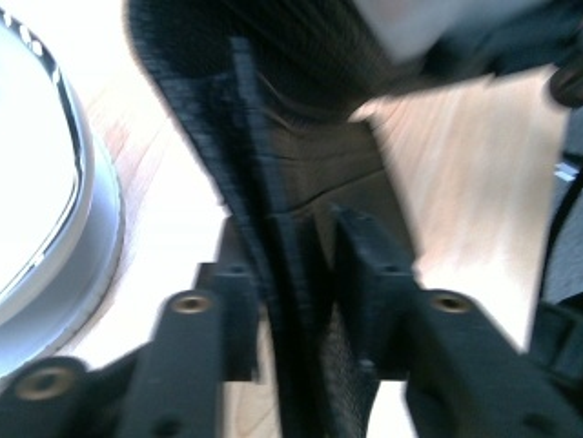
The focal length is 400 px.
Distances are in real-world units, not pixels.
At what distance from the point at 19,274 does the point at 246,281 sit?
0.087 meters

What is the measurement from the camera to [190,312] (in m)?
0.068

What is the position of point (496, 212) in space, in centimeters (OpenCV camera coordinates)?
(13.5, -0.4, 27.4)

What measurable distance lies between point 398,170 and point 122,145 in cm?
17.3

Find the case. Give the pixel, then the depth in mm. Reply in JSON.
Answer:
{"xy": [272, 183], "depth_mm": 93}

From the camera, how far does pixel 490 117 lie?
306mm

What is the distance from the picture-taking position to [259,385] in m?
0.193

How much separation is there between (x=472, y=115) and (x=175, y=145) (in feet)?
0.710

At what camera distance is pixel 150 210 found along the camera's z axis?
0.210 meters

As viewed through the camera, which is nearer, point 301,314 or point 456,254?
point 301,314

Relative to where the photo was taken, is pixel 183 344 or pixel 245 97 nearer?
pixel 183 344

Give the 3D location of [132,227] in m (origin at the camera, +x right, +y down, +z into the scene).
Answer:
(-0.085, 0.004, 0.204)

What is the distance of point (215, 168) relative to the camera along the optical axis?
0.294 ft

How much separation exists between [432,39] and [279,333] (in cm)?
8.9

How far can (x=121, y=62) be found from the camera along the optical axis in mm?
239

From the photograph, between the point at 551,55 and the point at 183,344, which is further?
the point at 551,55

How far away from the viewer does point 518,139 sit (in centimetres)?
30.5

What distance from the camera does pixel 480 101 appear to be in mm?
310
